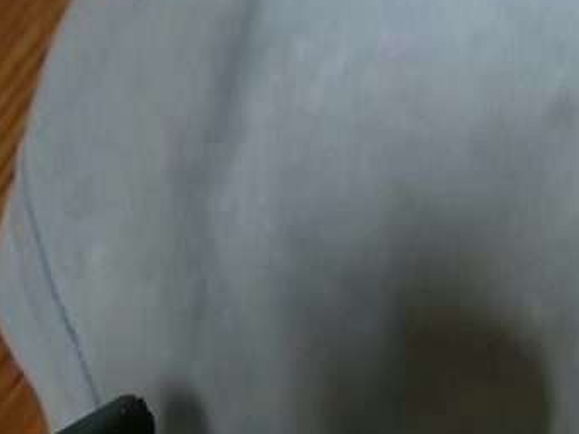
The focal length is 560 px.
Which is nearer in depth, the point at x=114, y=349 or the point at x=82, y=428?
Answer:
The point at x=82, y=428, it seems.
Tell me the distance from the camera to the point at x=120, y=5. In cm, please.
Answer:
Maybe 14.0 cm.
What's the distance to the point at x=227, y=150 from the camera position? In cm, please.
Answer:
The point at x=227, y=150 sits about 13.0 cm away.
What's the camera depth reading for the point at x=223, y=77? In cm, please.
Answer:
Approximately 13.1 cm.
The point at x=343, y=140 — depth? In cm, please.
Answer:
The depth is 12.3 cm.
